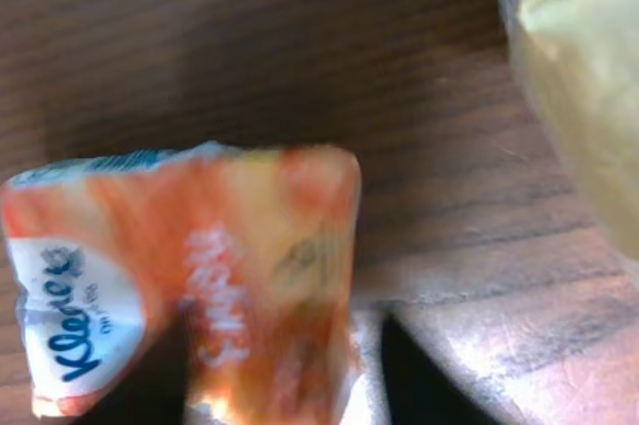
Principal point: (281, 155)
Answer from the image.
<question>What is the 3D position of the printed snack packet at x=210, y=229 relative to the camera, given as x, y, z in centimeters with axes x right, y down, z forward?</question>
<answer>-1.3, 1.3, 8.4</answer>
